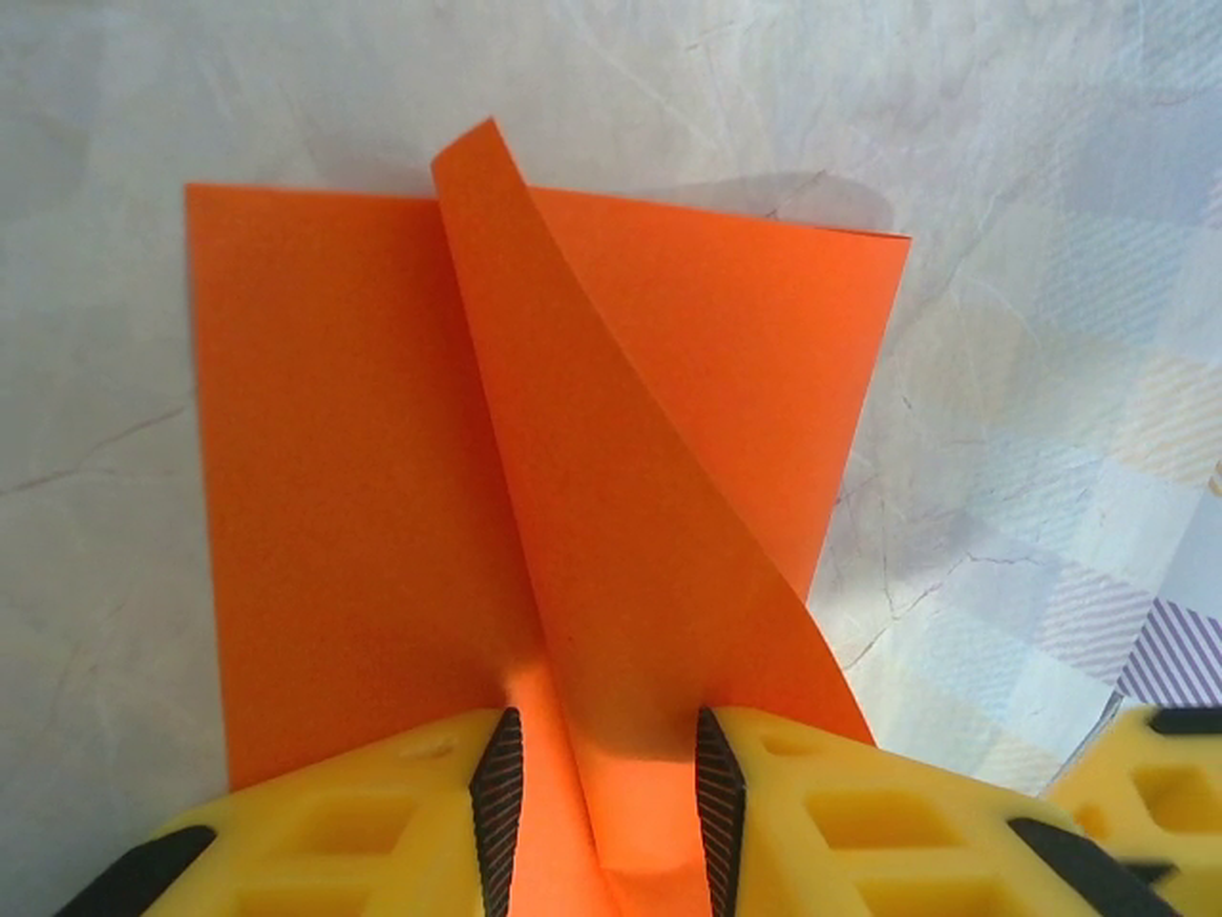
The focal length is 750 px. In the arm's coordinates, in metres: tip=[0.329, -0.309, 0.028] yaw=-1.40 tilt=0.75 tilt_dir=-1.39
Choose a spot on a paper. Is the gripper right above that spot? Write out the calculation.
Paper: at (524, 469)
Spot straight below the gripper: (606, 744)
Offset right in the image ≈ -0.007 m
Offset up in the image ≈ 0.040 m
Image right, in the arm's axes = (cos(yaw), sin(yaw)) = (cos(-1.40), sin(-1.40)) = (0.170, -0.985)
Image up, in the arm's axes = (-sin(yaw), cos(yaw)) = (0.985, 0.170)
Move = offset right × image right + offset up × image up = -0.007 × (0.170, -0.985) + 0.040 × (0.985, 0.170) = (0.038, 0.014) m
Goal = tip + move = (0.329, -0.309) + (0.038, 0.014) = (0.367, -0.295) m
Length of the move = √(0.038² + 0.014²) = 0.040 m
Lined up (within 0.02 m)? 0.040 ≥ 0.02, so no
